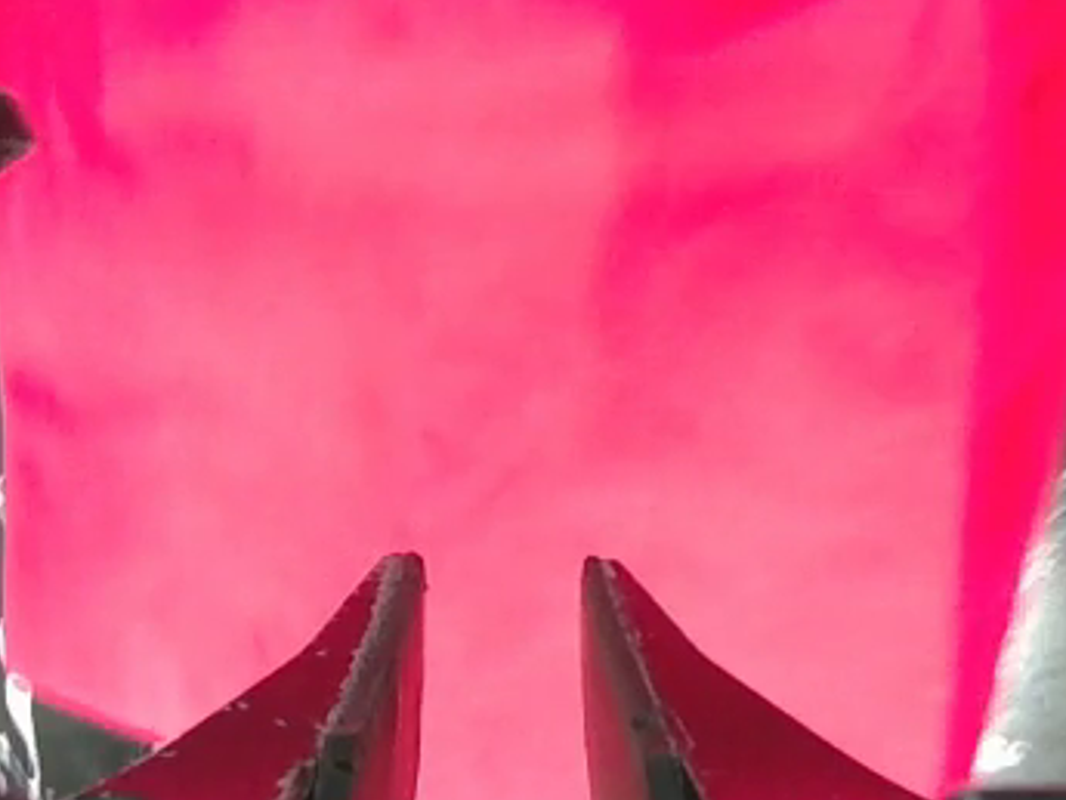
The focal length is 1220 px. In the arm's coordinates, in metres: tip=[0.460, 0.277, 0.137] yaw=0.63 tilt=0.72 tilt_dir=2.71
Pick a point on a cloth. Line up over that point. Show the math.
Cloth: at (551, 208)
Where the gripper would land: (680, 421)
Error right in the picture ~ -0.026 m
Error up in the picture ~ 0.037 m
Picture right, in the arm's axes = (cos(yaw), sin(yaw)) = (cos(0.63), sin(0.63)) = (0.808, 0.589)
Picture up, in the arm's axes = (-sin(yaw), cos(yaw)) = (-0.589, 0.808)
Move = error right * picture right + error up * picture up = -0.026 * (0.808, 0.589) + 0.037 * (-0.589, 0.808) = (-0.043, 0.015) m
Target = tip + move = (0.460, 0.277) + (-0.043, 0.015) = (0.417, 0.292) m
Length of the move = sqrt((-0.043)**2 + 0.015**2) = 0.046 m
Lined up before the move (within 0.02 m)? 0.046 >= 0.02, so no
